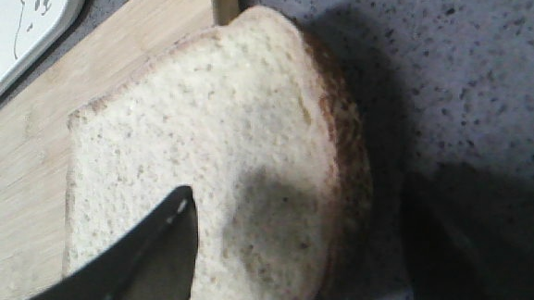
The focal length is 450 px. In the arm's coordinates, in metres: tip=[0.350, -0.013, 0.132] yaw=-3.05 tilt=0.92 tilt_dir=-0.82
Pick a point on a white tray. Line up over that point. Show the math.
White tray: at (38, 12)
Going straight down, the gripper lands at: (306, 214)
Gap right in the image ≈ -0.284 m
Gap up in the image ≈ 0.169 m
Image right, in the arm's axes = (cos(yaw), sin(yaw)) = (cos(-3.05), sin(-3.05)) = (-0.996, -0.091)
Image up, in the arm's axes = (-sin(yaw), cos(yaw)) = (0.091, -0.996)
Move = gap right · image right + gap up · image up = -0.284 · (-0.996, -0.091) + 0.169 · (0.091, -0.996) = (0.298, -0.142) m
New position = tip + move = (0.350, -0.013) + (0.298, -0.142) = (0.648, -0.155) m
Distance to move = √(0.298² + (-0.142)²) = 0.330 m
Already lined up (within 0.02 m)? 0.330 ≥ 0.02, so no
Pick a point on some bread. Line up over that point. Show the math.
Bread: at (243, 116)
Going straight down, the gripper lands at: (306, 214)
Gap right in the image ≈ -0.022 m
Gap up in the image ≈ 0.030 m
Image right, in the arm's axes = (cos(yaw), sin(yaw)) = (cos(-3.05), sin(-3.05)) = (-0.996, -0.091)
Image up, in the arm's axes = (-sin(yaw), cos(yaw)) = (0.091, -0.996)
Move = gap right · image right + gap up · image up = -0.022 · (-0.996, -0.091) + 0.030 · (0.091, -0.996) = (0.025, -0.028) m
New position = tip + move = (0.350, -0.013) + (0.025, -0.028) = (0.375, -0.041) m
Distance to move = √(0.025² + (-0.028)²) = 0.038 m
Already lined up (within 0.02 m)? 0.038 ≥ 0.02, so no
